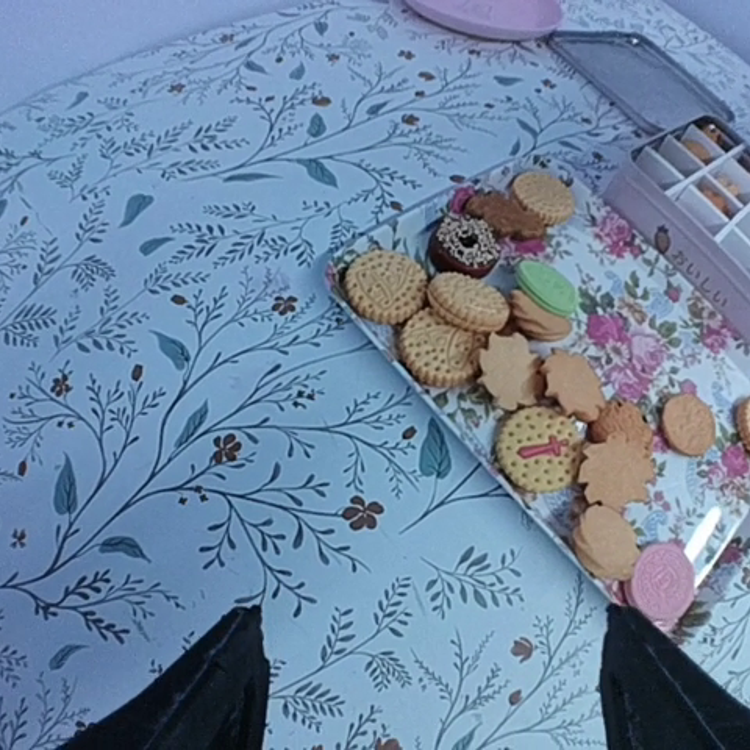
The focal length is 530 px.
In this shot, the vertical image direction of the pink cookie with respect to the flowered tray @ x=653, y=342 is down.
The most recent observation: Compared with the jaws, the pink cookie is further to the right in the image.
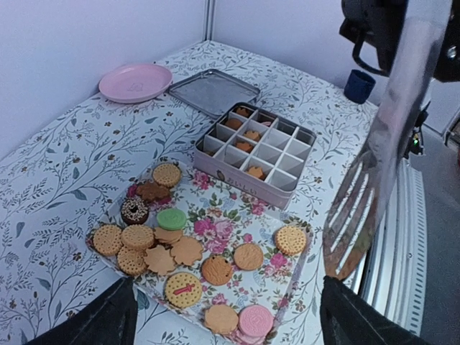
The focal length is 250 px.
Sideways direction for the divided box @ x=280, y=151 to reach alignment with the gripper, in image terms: left.
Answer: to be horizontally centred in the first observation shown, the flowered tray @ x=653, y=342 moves left.
